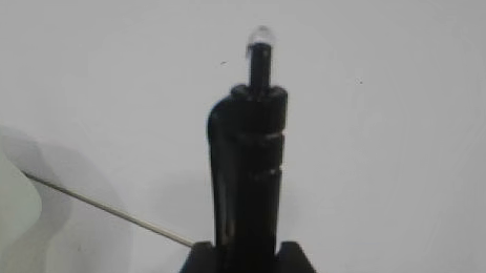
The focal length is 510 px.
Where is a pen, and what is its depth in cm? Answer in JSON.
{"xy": [247, 122], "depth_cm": 9.8}
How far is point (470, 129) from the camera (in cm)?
38.9
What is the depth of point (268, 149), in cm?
10.0
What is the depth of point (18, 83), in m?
0.43
